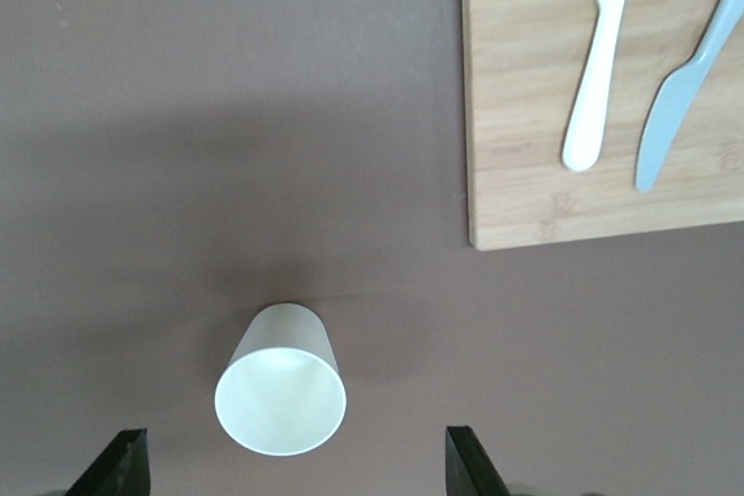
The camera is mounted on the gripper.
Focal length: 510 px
In the gripper's camera frame: up or down to point at the wooden cutting board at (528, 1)?
Answer: Up.
The wooden cutting board sideways from the fingers: how far?
Answer: Right 126 millimetres.
I need the approach-axis distance from the fingertips to the wooden cutting board.
Answer: Approx. 144 millimetres.
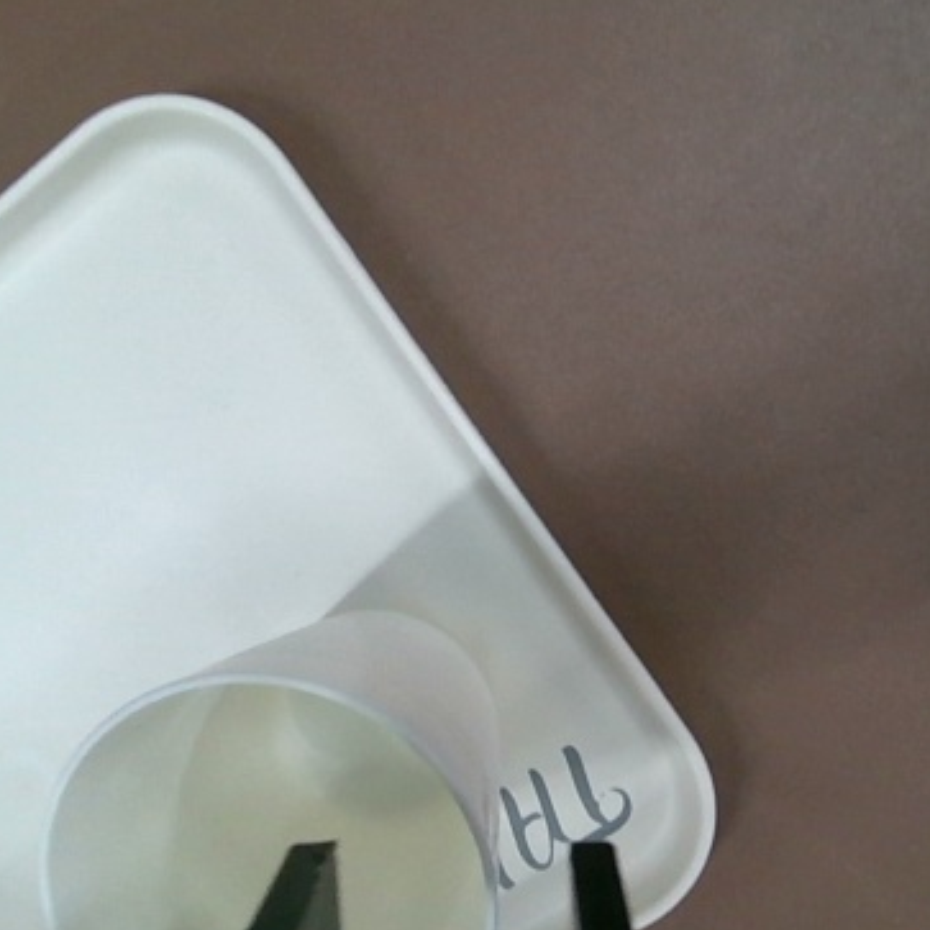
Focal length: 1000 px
In the gripper's camera frame: up or down to point at the cream bear tray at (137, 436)?
Answer: Up.
The cream bear tray sideways from the fingers: how far?
Answer: Left 79 millimetres.
I need the approach-axis distance from the fingertips to the cream bear tray.
Answer: Approx. 82 millimetres.
